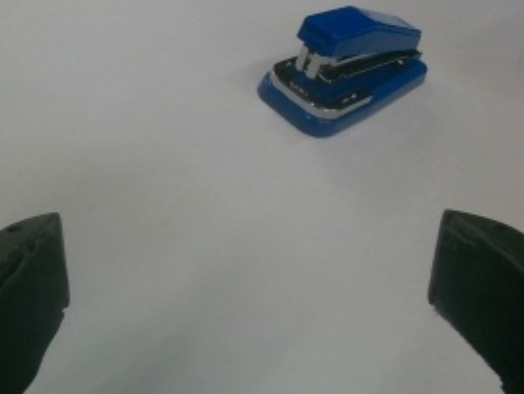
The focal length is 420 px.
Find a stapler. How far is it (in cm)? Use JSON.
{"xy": [357, 67], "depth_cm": 25.7}
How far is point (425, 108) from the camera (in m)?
0.289
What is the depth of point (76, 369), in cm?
14.6
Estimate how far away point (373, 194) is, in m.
0.226
